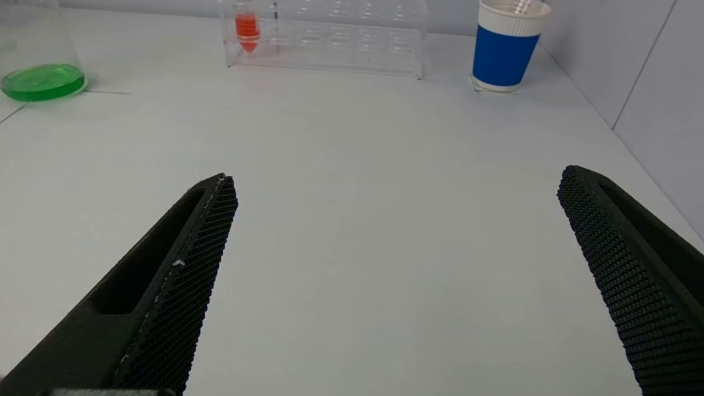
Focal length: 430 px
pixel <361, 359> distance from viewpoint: 23.0 centimetres
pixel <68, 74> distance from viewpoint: 44.0 centimetres
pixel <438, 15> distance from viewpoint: 64.9 centimetres
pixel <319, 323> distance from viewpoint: 24.7 centimetres
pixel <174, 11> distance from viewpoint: 66.8 centimetres
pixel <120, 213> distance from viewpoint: 31.2 centimetres
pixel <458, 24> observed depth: 65.7 centimetres
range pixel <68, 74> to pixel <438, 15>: 49.1 centimetres
